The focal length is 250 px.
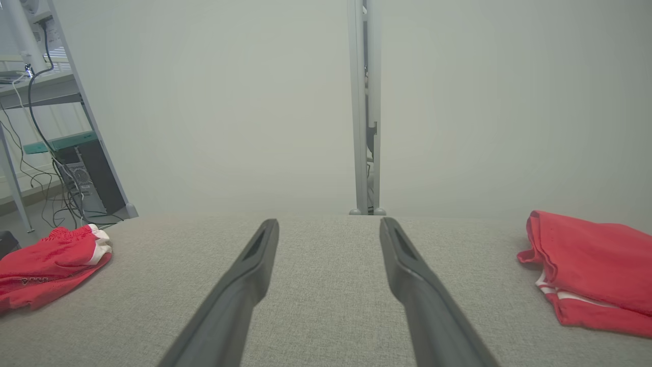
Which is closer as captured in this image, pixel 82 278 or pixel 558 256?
pixel 558 256

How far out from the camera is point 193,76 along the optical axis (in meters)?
0.775

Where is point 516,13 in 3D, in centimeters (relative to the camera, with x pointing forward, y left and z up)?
(54.0, -41.8, 37.9)

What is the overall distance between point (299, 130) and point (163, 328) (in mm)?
594

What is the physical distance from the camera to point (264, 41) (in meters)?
0.691

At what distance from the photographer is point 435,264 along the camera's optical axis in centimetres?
32.3

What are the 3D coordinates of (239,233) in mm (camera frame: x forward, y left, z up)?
(445, 153, -85)

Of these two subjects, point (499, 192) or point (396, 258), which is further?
point (499, 192)

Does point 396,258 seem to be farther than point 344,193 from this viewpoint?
No

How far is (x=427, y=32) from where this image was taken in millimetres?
598

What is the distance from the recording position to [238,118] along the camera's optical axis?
0.792m

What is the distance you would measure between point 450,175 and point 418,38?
36.1cm

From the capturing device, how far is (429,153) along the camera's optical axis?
69.8 cm

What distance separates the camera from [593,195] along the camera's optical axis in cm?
62.6

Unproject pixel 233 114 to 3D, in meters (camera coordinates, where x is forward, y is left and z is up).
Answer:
(0.792, 0.291, 0.218)

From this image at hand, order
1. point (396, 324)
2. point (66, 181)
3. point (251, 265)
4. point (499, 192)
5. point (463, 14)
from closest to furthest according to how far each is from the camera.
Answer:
1. point (251, 265)
2. point (396, 324)
3. point (463, 14)
4. point (499, 192)
5. point (66, 181)

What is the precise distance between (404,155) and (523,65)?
13.30 inches

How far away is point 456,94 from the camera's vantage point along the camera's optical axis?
2.067ft

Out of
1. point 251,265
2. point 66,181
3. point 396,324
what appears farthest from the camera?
point 66,181

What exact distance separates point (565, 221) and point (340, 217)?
12.78 inches

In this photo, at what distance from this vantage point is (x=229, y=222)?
50.4 cm

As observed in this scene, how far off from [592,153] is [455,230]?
50.3 centimetres

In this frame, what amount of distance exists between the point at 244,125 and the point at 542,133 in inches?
31.85
